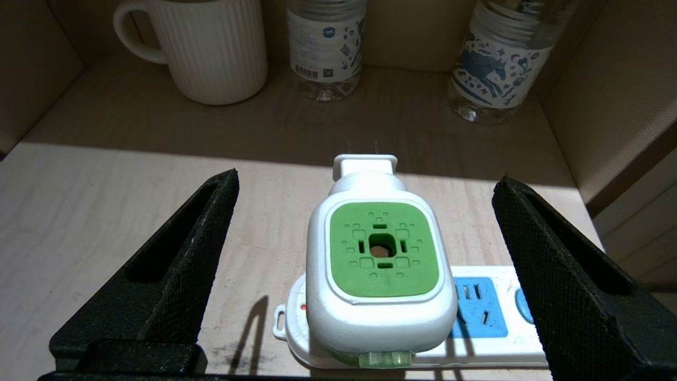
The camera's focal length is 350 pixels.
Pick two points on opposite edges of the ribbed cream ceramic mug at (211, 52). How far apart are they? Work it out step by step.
Actual span ~ 12.3 cm
Edges: (132, 52), (265, 52)
Apparent span = 265 - 132 = 133 px
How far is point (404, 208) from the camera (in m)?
0.13
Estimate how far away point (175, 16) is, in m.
0.27
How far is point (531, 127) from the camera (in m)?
0.33
